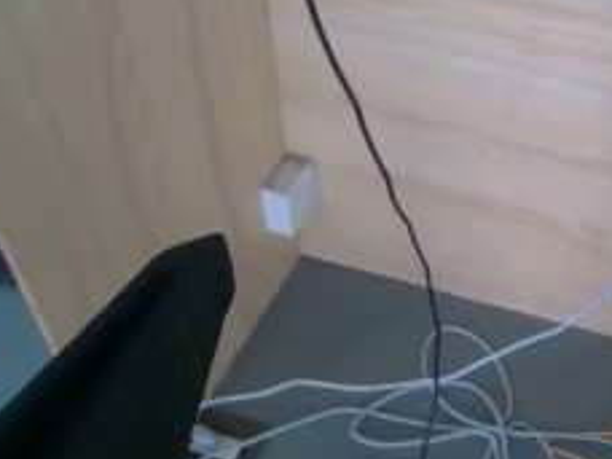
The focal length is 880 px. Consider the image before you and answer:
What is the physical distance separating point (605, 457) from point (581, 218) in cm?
32.2

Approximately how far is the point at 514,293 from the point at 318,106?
389 mm

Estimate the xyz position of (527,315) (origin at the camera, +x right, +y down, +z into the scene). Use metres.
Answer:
(0.328, 0.129, 1.280)

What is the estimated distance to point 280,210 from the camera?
1211 mm

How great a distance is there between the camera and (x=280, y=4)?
1080mm

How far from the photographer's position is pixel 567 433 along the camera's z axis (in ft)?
3.76

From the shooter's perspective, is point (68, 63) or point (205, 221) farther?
point (205, 221)

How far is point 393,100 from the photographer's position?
1.11 m

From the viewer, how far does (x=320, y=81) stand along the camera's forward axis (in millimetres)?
1139

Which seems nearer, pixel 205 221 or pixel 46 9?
pixel 46 9

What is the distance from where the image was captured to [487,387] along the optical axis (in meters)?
1.21

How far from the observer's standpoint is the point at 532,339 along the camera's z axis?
1245 mm

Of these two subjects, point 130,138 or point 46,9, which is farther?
point 130,138

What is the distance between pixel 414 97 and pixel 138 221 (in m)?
0.36

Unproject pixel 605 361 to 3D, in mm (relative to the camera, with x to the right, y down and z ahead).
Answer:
(428, 190, 1212)

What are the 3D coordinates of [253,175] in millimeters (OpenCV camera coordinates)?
(-58, -64, 1174)

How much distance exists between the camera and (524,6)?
3.117ft

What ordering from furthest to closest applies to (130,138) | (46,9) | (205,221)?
(205,221), (130,138), (46,9)

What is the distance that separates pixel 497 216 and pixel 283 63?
1.098 ft

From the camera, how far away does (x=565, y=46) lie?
0.96 metres

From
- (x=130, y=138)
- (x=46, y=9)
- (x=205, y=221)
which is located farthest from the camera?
(x=205, y=221)

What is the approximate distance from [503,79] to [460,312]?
0.40m

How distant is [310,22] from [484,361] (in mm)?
514
